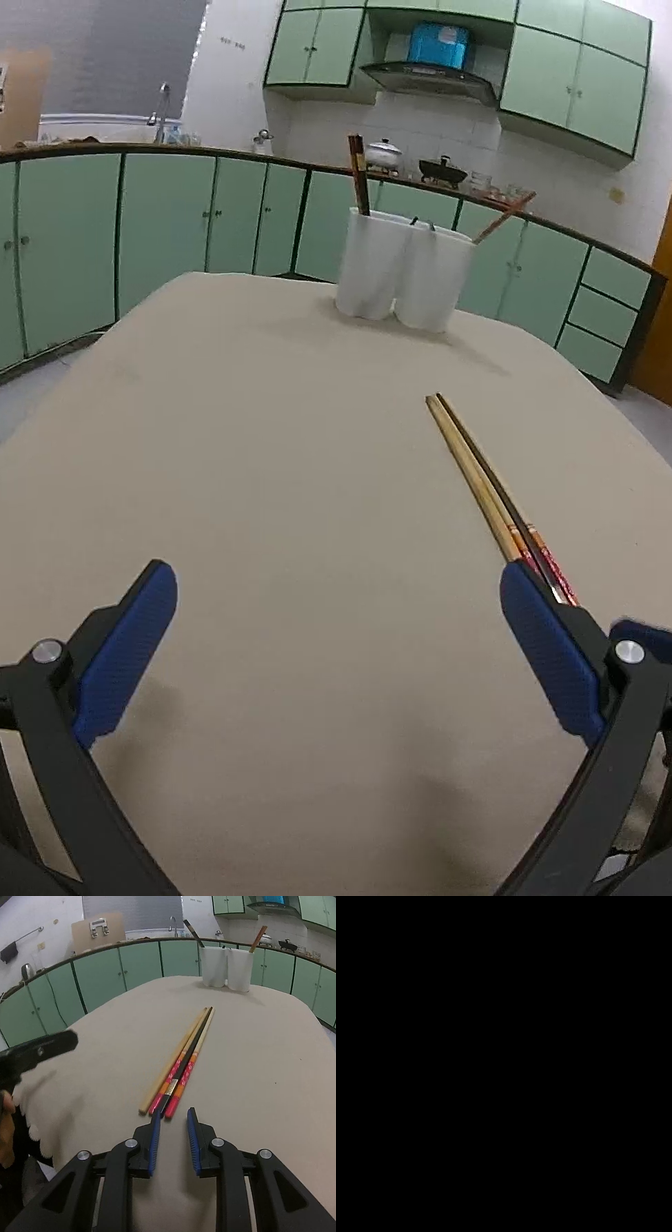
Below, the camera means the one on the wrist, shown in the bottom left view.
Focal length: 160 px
spatial distance the white two-cup holder at (227,970) to the beige tablecloth at (264,1064) = 341 mm
the white two-cup holder at (227,970) depth from viewpoint = 370 mm
the point at (98,981) z distance from camera = 1226 mm
distance from camera to the beige tablecloth at (264,1064) = 163 mm
range to the point at (97,1051) = 222 mm
